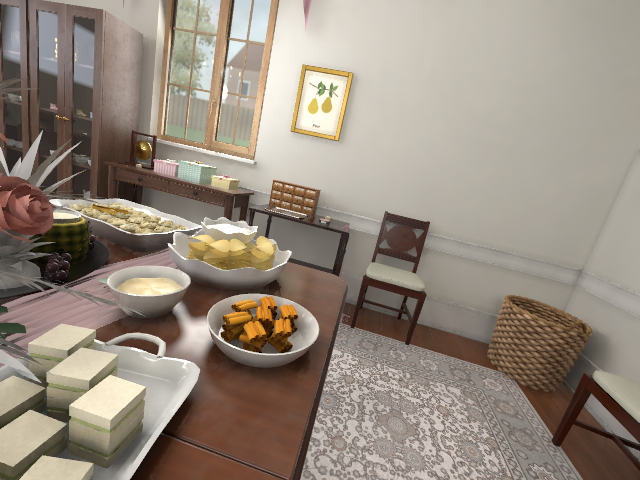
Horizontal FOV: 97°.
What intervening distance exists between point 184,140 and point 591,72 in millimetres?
3285

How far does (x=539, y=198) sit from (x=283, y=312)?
7.910ft

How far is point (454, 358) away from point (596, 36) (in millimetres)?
2408

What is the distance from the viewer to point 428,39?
2.124 m

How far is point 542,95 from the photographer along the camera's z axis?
6.715ft

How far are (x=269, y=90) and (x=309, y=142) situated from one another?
1.818 feet

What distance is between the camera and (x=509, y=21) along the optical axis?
2005 mm

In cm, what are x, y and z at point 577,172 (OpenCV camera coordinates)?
(188.6, -49.4, 209.1)

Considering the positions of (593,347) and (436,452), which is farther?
(593,347)

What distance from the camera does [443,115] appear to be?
2.198 metres

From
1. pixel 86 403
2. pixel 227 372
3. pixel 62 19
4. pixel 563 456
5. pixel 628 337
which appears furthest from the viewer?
pixel 62 19

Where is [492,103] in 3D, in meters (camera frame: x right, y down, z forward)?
(1.280, -1.013, 2.118)

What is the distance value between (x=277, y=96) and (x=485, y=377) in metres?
2.654

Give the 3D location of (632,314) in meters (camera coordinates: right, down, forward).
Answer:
(1.878, 0.448, 1.715)

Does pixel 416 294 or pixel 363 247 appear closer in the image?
pixel 416 294

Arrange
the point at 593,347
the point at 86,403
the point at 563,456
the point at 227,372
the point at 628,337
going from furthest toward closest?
the point at 593,347 > the point at 628,337 > the point at 563,456 > the point at 227,372 > the point at 86,403

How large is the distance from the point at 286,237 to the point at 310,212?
0.425 meters

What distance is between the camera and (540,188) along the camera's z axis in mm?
2157

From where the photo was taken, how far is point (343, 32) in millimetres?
2231

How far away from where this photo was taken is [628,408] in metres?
1.150

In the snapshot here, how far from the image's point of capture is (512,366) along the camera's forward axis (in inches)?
77.39

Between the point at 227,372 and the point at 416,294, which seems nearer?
the point at 227,372

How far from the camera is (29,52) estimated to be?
2369mm
